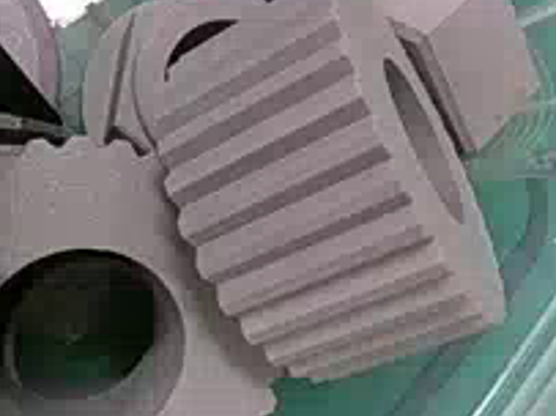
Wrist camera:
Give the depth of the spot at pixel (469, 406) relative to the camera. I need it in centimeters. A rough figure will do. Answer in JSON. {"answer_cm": 15}
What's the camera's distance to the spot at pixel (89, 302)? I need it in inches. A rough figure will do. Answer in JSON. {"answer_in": 9}
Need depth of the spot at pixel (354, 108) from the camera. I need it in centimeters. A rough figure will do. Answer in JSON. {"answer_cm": 12}
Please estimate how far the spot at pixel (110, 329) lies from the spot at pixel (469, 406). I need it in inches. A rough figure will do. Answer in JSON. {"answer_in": 5}
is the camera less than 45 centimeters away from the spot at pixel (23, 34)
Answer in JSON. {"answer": true}
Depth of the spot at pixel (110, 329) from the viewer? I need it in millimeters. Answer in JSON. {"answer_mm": 229}
